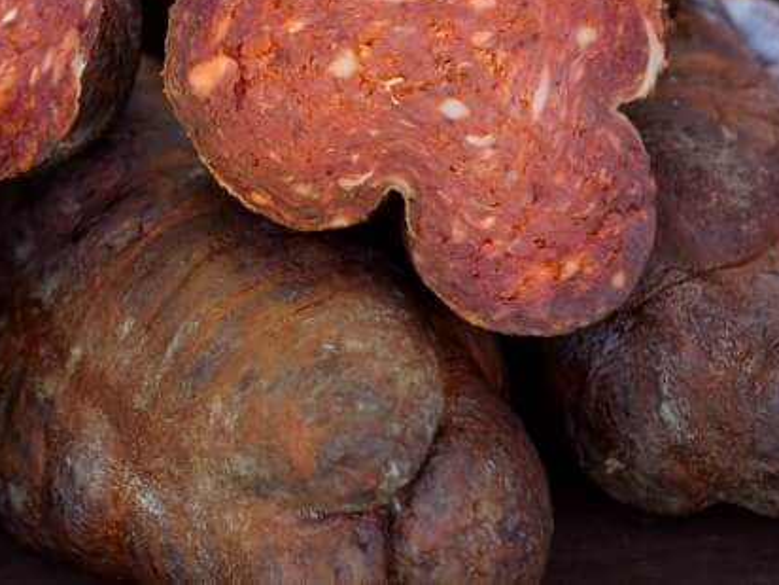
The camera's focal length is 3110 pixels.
How far away from the viewer does the clover-shaped sausage slice at (445, 88) sit? No need to be exact. Don't use digits.
sixty centimetres
Determine whether the point at (730, 228) is located at a distance greater than 40 centimetres from the camera. (yes/no)
yes
distance from camera to the point at (422, 8)? No need to be exact. Don't use digits.
sixty centimetres
